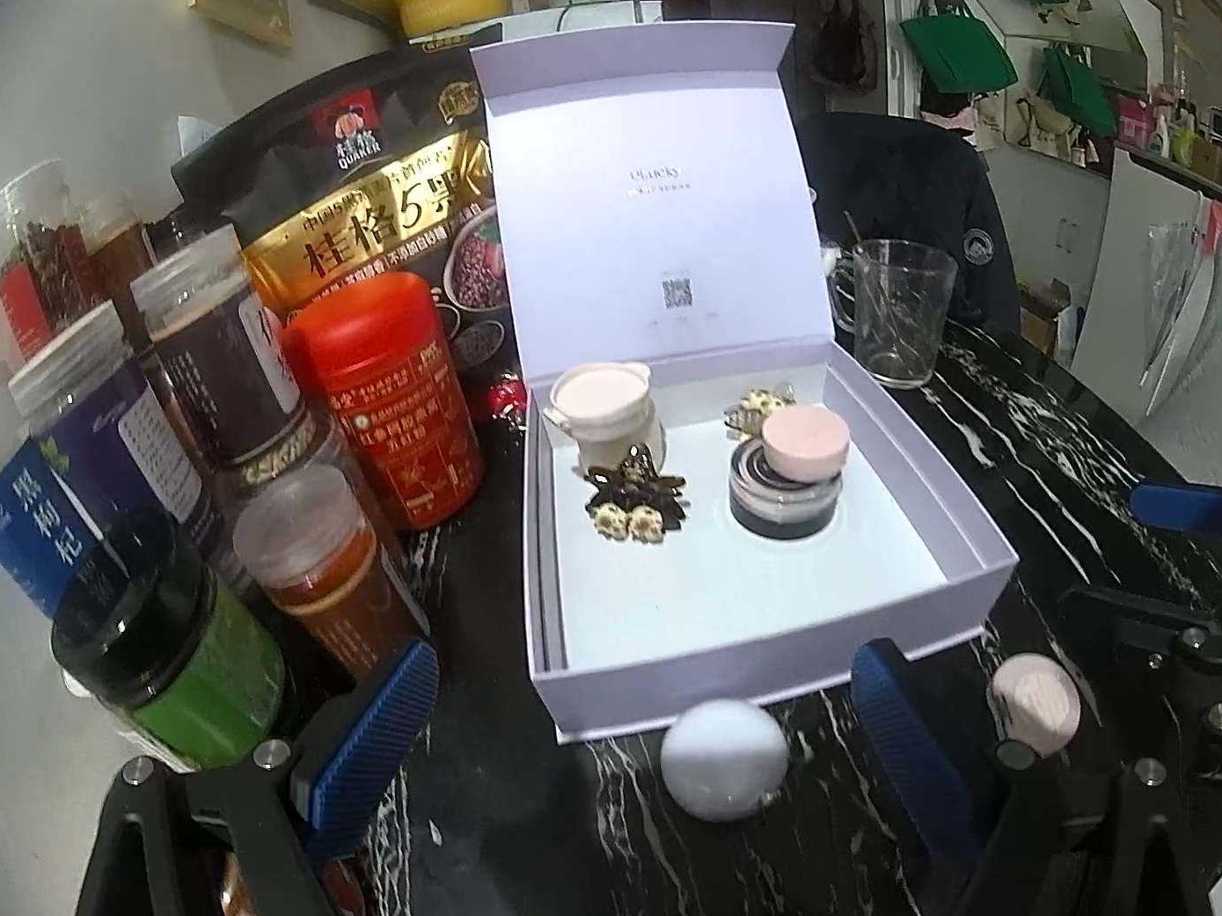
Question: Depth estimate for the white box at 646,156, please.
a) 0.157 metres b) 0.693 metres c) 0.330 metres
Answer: c) 0.330 metres

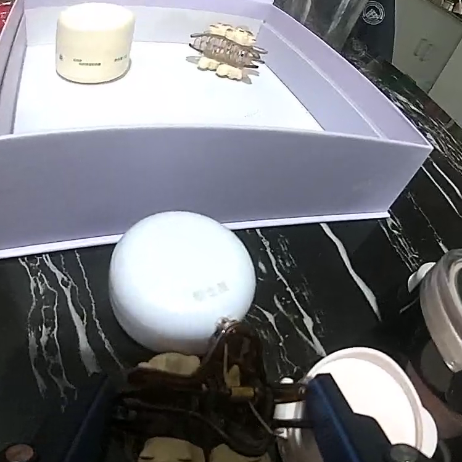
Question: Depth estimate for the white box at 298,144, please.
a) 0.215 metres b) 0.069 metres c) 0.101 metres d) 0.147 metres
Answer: d) 0.147 metres

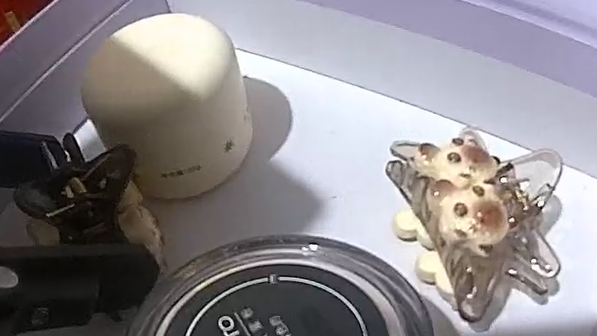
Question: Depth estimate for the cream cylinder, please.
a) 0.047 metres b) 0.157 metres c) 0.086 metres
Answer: b) 0.157 metres

